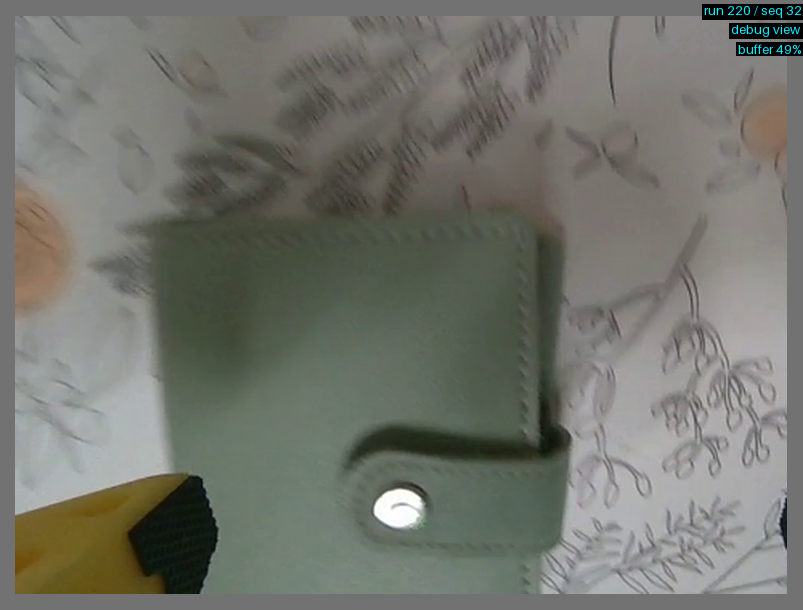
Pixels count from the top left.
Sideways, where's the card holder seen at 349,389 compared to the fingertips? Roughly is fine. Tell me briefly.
Estimate: 1 in left.
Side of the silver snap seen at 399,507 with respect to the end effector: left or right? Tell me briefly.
For the silver snap seen at 399,507, it's left.
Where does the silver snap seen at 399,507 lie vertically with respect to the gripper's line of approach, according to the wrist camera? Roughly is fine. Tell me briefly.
Looks like 1 in down.
